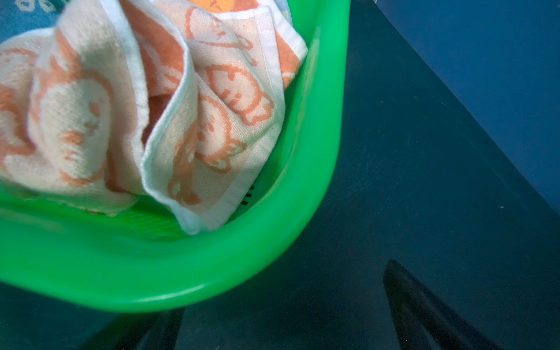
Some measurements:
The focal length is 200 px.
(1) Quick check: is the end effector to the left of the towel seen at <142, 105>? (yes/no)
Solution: no
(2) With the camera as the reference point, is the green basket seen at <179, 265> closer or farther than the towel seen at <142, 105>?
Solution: closer
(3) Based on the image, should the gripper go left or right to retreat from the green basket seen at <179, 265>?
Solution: right
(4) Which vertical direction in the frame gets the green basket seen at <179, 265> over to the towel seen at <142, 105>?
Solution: up
